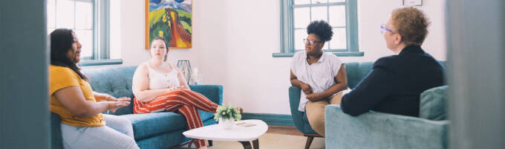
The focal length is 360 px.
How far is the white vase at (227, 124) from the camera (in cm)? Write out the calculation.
Endpoints: (218, 124), (235, 123)
Real size ≈ 13.1 cm
Apparent size = √((235 − 218)² + (124 − 123)²) = 17 px
Depth = focal length × real size / apparent size = 360 × 13.1 / 17 = 277.4 cm
